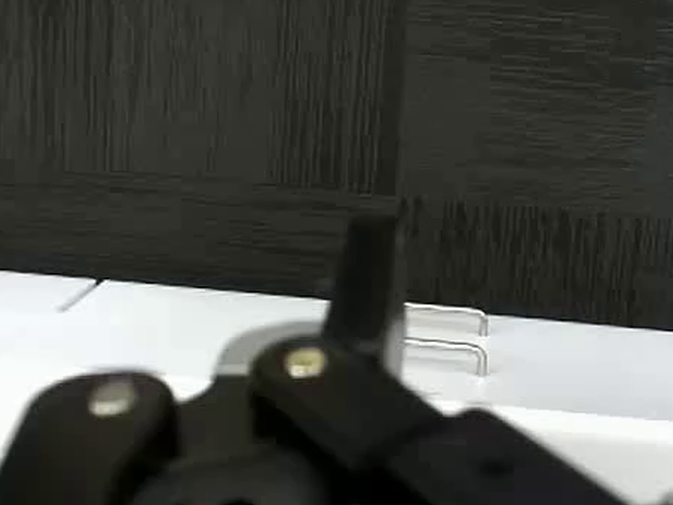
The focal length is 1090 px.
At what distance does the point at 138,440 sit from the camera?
10.7 centimetres

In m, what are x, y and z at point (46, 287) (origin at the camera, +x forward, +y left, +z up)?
(1.247, 0.307, -0.034)

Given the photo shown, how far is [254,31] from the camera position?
4.204 feet

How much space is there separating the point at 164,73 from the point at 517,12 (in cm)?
42.2

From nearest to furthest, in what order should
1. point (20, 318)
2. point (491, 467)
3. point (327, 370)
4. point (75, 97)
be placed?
point (491, 467), point (327, 370), point (20, 318), point (75, 97)

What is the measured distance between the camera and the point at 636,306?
129.6 centimetres

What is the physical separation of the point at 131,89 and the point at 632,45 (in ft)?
1.94

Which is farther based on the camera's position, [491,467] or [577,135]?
[577,135]

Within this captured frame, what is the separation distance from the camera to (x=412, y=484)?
91 mm

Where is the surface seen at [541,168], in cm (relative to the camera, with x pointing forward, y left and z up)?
(126.9, -24.3, 9.9)

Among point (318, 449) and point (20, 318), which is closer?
point (318, 449)

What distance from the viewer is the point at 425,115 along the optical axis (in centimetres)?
127.5

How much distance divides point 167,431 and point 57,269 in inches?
52.33

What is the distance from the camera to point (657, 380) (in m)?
1.05

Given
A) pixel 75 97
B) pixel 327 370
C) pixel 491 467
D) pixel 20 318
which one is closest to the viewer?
pixel 491 467

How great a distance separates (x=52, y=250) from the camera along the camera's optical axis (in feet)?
4.58

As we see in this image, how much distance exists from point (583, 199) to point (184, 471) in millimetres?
1200

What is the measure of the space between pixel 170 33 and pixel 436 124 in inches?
12.90

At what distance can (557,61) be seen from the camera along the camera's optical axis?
1231mm

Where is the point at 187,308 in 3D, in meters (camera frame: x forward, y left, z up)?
(1.211, 0.154, -0.057)

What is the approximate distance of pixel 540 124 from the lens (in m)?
1.25

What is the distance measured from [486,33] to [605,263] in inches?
12.28

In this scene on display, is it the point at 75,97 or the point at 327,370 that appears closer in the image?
the point at 327,370
